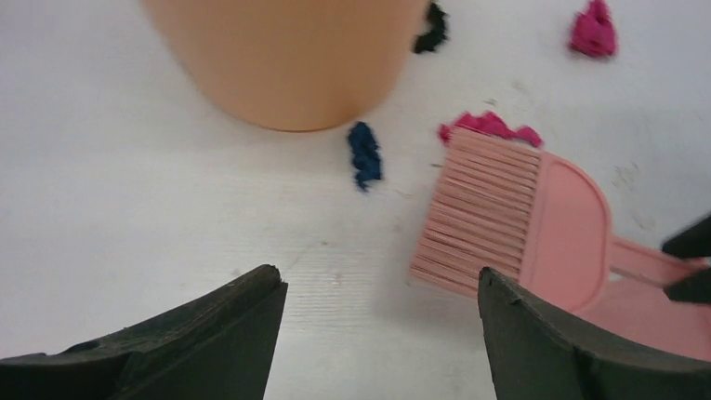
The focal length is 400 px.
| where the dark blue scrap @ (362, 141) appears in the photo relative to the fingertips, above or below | Above. |
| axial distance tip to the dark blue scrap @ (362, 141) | 20 cm. |
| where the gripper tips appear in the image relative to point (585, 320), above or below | Above. |
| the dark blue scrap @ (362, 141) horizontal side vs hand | Left. |
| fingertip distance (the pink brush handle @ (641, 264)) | 18 cm. |
